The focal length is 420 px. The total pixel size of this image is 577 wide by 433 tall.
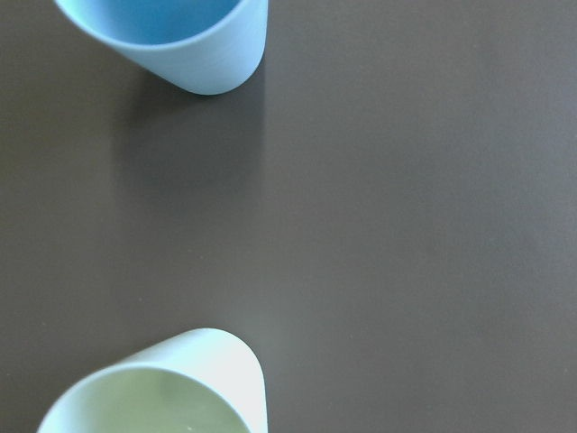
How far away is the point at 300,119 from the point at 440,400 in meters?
0.157

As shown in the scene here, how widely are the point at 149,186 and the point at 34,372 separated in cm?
11.4

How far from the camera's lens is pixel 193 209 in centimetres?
21.4

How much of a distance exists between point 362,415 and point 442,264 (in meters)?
0.085

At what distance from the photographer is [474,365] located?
0.677 feet

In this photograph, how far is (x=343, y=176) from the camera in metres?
0.211

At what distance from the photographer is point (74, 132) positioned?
217 millimetres

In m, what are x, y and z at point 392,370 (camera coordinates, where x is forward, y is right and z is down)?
(0.208, 0.051, 0.077)

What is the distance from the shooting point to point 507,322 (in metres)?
0.206

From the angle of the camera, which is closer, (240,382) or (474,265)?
(240,382)

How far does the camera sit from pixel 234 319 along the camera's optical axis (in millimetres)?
212

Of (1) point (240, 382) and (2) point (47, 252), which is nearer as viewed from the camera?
(1) point (240, 382)

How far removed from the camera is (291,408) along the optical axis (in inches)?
8.27

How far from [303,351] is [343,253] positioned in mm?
53

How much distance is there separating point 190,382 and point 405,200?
5.59 inches

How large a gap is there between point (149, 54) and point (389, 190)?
0.128 meters

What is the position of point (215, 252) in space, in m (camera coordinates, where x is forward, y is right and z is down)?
(0.213, -0.038, 0.019)

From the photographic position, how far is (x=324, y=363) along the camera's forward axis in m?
0.210

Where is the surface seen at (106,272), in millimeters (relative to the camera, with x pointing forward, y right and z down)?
(215, -94, 30)

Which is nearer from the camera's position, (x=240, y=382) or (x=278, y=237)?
(x=240, y=382)

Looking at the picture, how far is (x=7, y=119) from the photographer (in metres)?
0.219
